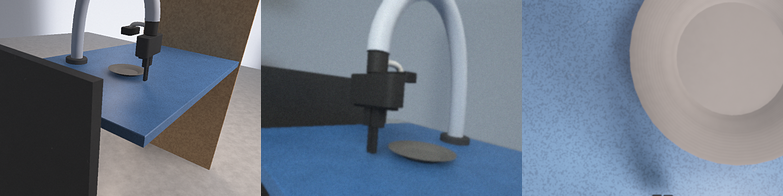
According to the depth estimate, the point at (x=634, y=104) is 16 cm from the camera.
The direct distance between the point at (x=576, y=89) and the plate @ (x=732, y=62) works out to 12 cm.
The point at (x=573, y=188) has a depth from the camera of 16 cm.
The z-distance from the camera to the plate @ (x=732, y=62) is 15 cm.
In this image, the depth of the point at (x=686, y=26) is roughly 15 cm.
